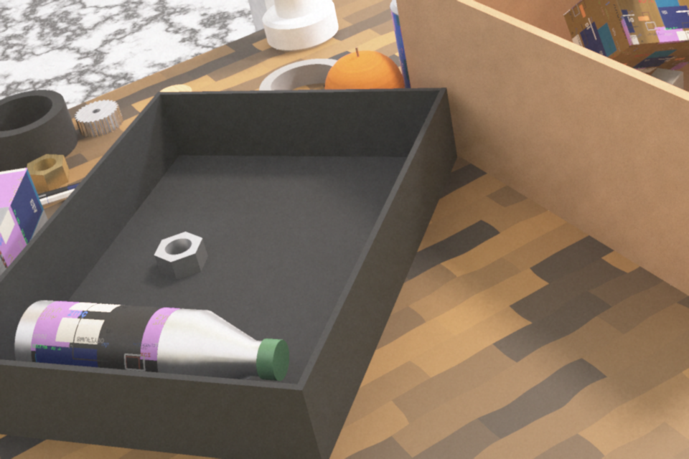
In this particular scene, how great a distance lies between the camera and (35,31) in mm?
3593

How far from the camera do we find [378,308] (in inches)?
34.91

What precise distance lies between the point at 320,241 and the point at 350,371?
0.669 ft

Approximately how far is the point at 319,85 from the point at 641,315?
526 mm

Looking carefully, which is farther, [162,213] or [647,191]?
[162,213]

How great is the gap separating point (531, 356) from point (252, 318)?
0.766 feet

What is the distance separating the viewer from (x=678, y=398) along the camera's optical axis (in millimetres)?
783

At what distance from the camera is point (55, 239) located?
98.9 cm

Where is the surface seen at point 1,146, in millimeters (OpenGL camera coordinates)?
(-359, 87, -1205)

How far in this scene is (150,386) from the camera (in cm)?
79.3

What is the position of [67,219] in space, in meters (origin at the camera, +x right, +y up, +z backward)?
(-0.242, 0.008, -1.006)

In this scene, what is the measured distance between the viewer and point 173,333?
837 millimetres

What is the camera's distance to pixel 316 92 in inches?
42.91

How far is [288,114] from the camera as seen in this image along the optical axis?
1115 mm

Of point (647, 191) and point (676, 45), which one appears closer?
point (647, 191)

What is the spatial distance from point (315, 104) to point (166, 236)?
189 mm

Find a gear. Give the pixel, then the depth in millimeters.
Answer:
[98,118], 1257 millimeters

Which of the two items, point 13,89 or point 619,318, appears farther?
point 13,89

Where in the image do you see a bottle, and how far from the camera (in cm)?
(146, 341), 84.1 cm
